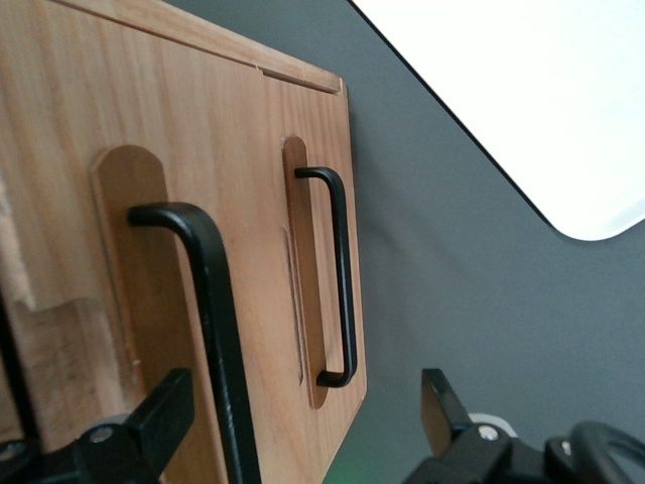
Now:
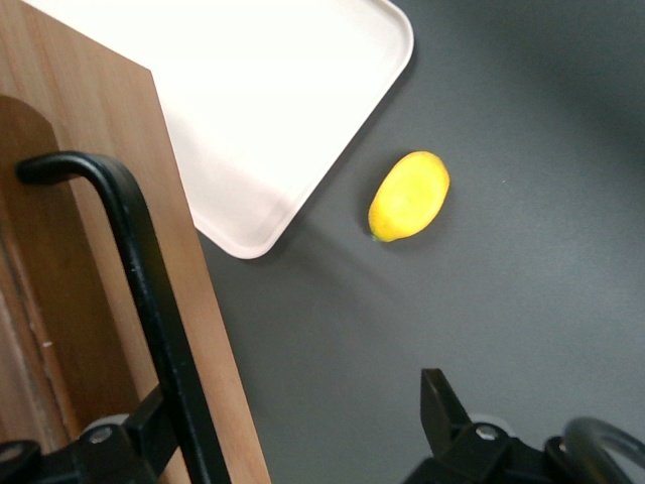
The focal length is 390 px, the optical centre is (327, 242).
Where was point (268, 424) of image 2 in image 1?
[527, 415]
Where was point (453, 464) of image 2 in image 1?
on the gripper
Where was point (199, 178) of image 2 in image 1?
[539, 132]
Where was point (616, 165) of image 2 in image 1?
out of view
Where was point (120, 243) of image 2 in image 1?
moved
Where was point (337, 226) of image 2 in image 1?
out of view
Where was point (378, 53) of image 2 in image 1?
out of view
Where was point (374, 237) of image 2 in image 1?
out of view
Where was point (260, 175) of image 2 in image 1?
[630, 141]
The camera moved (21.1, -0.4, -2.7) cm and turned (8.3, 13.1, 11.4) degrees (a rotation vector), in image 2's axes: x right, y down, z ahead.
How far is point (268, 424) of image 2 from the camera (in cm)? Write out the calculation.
Same point in image 1: (527, 415)
Lens distortion: small
Without the rotation = (527, 415) rotated by (-8.3, -13.1, -11.4) degrees = (468, 432)
Disparity in x = 468 - 268 = 200 px
Pixels from centre = 468 - 327 = 141 px
Depth = (focal length · move right - pixels from centre · move ahead) / disparity = (390 · 21.1 - 141 · (-2.7)) / 200 = (8229 - (-380.7)) / 200 = 8609.7 / 200 = 43.0 cm
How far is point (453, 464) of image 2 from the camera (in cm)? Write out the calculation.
Same point in image 1: it moves with the camera, so can't triangulate
Estimated depth ≈ 7.9 cm
